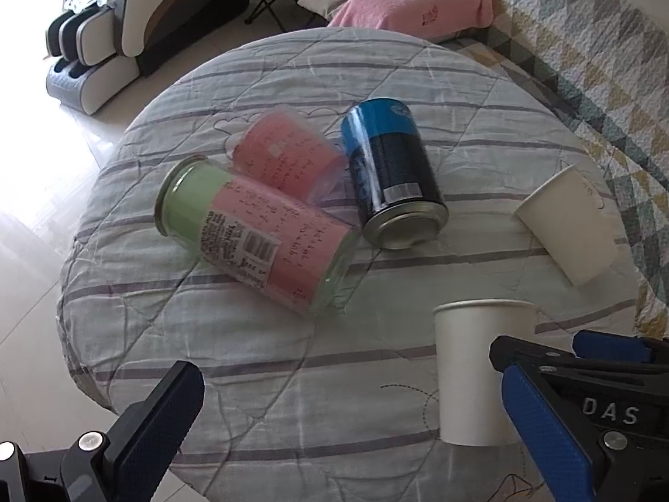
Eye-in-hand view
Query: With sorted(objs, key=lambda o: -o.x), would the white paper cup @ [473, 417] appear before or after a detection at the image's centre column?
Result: before
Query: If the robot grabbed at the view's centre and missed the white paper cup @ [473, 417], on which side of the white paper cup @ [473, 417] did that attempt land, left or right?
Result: left
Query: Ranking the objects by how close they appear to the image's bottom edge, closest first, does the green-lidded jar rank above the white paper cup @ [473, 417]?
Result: no
